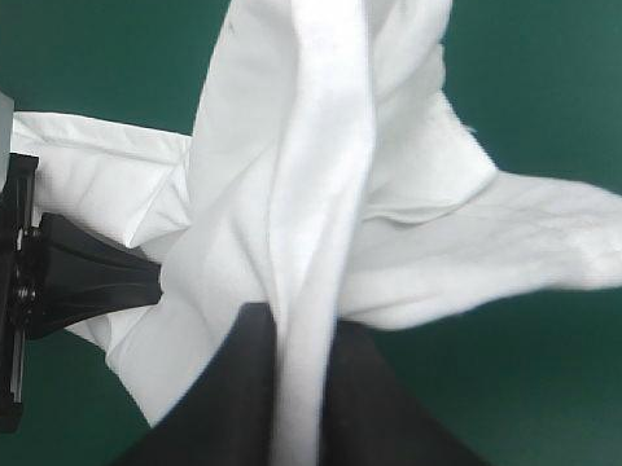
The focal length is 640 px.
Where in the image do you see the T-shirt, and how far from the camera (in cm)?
[319, 197], 11.5 cm

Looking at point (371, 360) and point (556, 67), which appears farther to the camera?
point (556, 67)

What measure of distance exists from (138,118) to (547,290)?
0.278 meters

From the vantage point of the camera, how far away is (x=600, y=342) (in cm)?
26.1

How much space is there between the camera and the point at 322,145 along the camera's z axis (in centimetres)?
11.5

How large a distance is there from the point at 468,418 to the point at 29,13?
0.453 m

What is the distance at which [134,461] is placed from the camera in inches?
2.82

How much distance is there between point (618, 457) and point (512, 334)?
0.057m

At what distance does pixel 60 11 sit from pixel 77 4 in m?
0.020

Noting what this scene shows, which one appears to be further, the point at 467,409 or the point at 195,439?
the point at 467,409

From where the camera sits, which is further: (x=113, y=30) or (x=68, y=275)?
(x=113, y=30)

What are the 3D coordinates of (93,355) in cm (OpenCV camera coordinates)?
(-14.1, 7.9, 42.0)

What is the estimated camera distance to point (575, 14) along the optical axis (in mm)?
276

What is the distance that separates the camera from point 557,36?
11.00 inches

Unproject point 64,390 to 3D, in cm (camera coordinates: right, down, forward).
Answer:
(-16.5, 10.5, 43.6)

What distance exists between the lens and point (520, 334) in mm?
278

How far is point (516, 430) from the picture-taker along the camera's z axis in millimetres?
276

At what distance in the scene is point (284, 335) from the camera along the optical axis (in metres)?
0.105
